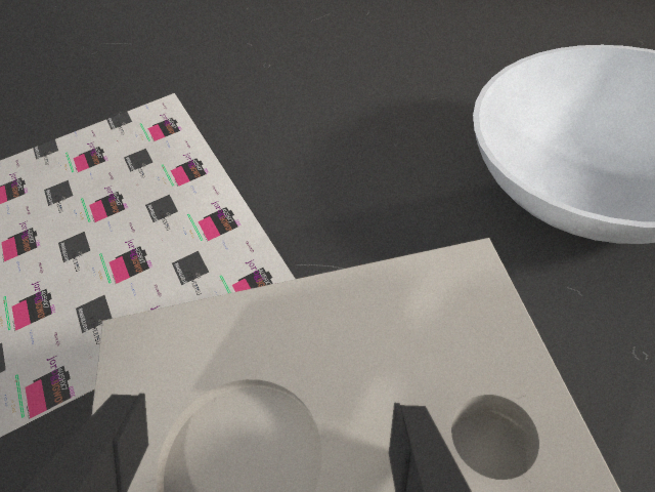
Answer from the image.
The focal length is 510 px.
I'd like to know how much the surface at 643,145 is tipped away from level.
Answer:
33°
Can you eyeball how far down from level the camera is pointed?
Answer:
50°
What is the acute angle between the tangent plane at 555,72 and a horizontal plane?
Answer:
65°
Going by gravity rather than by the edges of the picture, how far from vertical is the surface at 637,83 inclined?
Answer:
27°
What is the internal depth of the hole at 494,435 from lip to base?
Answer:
2 centimeters
